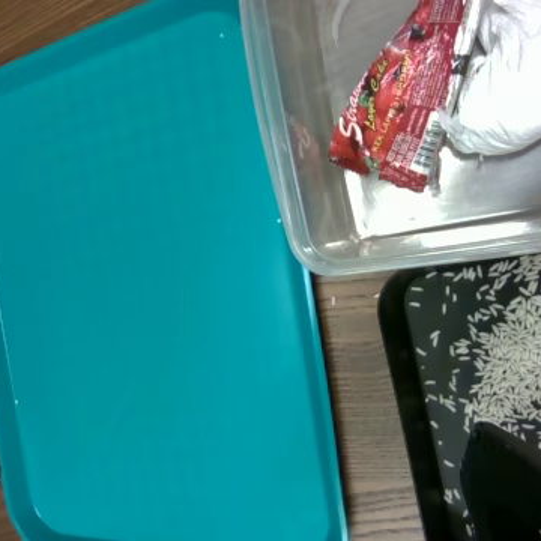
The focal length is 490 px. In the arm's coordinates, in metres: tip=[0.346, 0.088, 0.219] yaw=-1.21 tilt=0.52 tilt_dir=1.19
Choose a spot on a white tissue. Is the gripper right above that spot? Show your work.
White tissue: pixel (537, 69)
Where the gripper would land: (370, 295)
Offset right in the image ≈ 0.076 m
Offset up in the image ≈ 0.114 m
Image right, in the arm's axes = (cos(yaw), sin(yaw)) = (cos(-1.21), sin(-1.21)) = (0.353, -0.936)
Image up, in the arm's axes = (-sin(yaw), cos(yaw)) = (0.936, 0.353)
Move = offset right · image right + offset up · image up = 0.076 · (0.353, -0.936) + 0.114 · (0.936, 0.353) = (0.134, -0.031) m
Goal = tip + move = (0.346, 0.088) + (0.134, -0.031) = (0.480, 0.057) m
Length of the move = √(0.134² + (-0.031)²) = 0.138 m
Lined up (within 0.02 m)? 0.138 ≥ 0.02, so no
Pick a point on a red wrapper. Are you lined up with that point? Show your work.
Red wrapper: pixel (386, 137)
Where the gripper would land: (370, 295)
Offset right in the image ≈ 0.009 m
Offset up in the image ≈ 0.092 m
Image right, in the arm's axes = (cos(yaw), sin(yaw)) = (cos(-1.21), sin(-1.21)) = (0.353, -0.936)
Image up, in the arm's axes = (-sin(yaw), cos(yaw)) = (0.936, 0.353)
Move = offset right · image right + offset up · image up = 0.009 · (0.353, -0.936) + 0.092 · (0.936, 0.353) = (0.089, 0.024) m
Goal = tip + move = (0.346, 0.088) + (0.089, 0.024) = (0.435, 0.112) m
Length of the move = √(0.089² + 0.024²) = 0.092 m
Lined up (within 0.02 m)? 0.092 ≥ 0.02, so no
